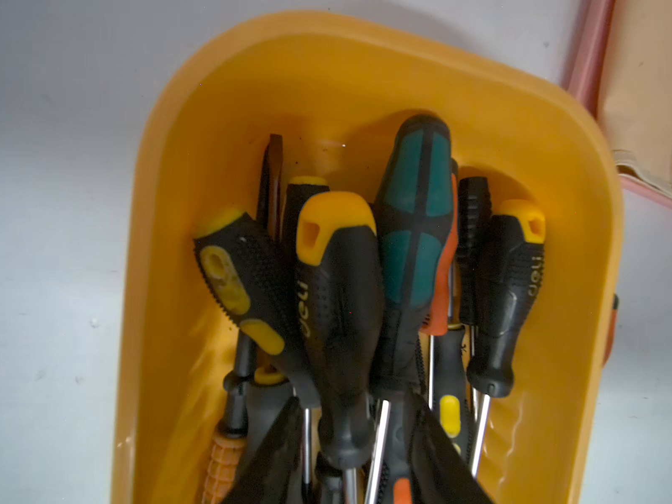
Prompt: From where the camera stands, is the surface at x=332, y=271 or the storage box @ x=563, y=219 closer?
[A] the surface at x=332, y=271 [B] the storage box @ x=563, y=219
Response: [A]

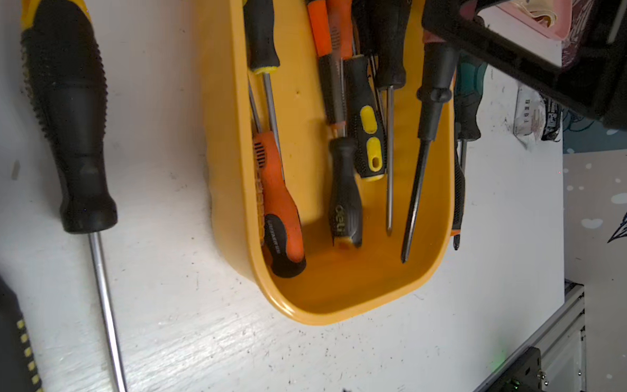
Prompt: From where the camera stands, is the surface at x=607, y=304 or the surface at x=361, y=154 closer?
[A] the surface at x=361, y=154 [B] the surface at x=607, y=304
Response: [A]

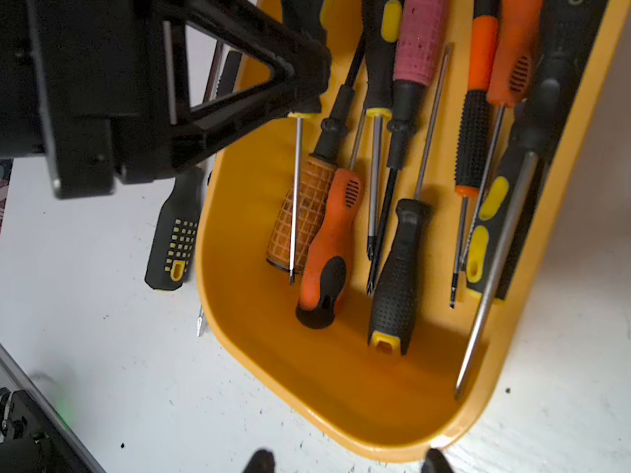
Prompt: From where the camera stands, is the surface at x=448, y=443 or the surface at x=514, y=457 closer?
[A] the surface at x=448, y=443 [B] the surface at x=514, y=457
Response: [A]

